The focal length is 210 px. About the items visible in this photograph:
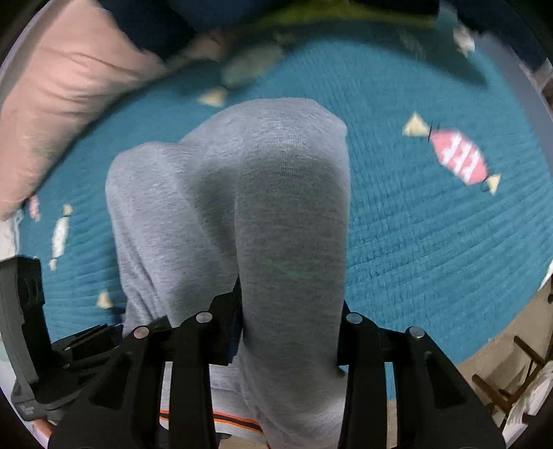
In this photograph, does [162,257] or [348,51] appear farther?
[348,51]

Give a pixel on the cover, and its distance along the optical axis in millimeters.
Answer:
(432, 242), 189 millimeters

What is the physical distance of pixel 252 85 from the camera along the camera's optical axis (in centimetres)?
22.9

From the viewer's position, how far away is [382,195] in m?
0.197

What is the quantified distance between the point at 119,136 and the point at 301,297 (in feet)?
1.177

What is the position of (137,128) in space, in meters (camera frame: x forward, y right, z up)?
(0.249, -0.212, 0.149)

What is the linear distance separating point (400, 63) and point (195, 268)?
1.202ft

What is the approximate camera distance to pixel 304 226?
8.5cm

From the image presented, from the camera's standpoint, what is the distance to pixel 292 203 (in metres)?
0.086

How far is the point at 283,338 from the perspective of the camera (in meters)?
0.081

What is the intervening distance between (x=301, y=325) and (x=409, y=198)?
187 mm

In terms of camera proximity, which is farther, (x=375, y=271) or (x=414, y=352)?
(x=375, y=271)

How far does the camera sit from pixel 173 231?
0.466ft

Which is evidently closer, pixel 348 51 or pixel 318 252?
pixel 318 252

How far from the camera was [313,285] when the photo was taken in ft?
0.272

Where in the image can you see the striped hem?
[224, 421]

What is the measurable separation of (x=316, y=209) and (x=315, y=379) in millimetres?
78

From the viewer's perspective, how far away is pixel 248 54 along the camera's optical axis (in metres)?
0.234

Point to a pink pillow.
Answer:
(58, 104)

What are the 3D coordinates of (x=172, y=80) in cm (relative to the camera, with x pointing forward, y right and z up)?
(24.5, -16.2, 22.7)
